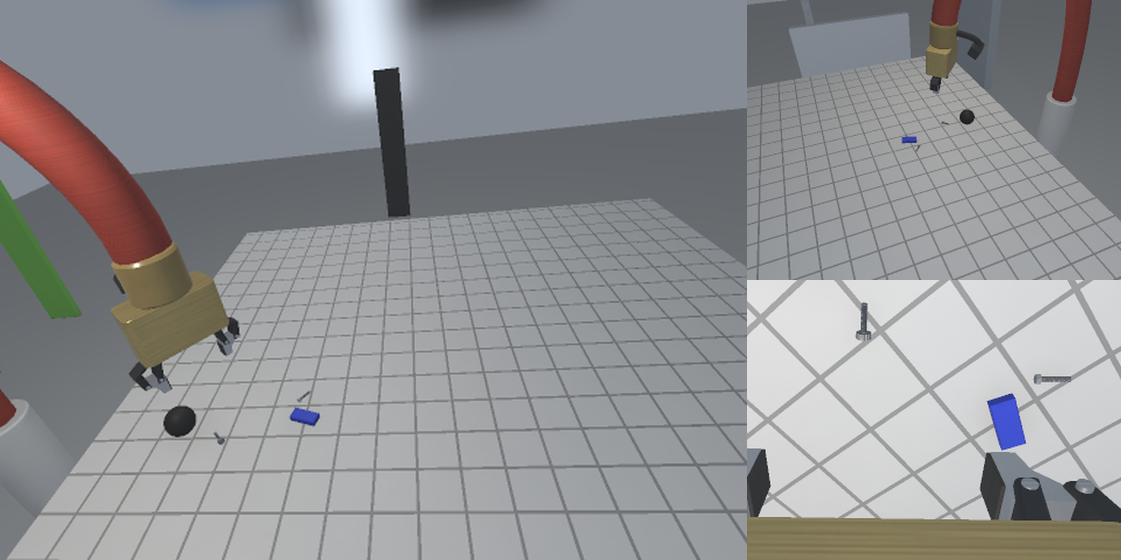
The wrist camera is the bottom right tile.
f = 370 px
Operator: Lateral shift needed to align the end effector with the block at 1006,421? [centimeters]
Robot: Approximately 8.8 centimeters to the right.
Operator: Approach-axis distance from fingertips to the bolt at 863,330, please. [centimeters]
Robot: Approx. 12.6 centimeters.
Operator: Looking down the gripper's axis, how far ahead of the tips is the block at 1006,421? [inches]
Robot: Something like 4.9 inches.
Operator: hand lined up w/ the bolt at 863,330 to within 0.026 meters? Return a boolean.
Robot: True
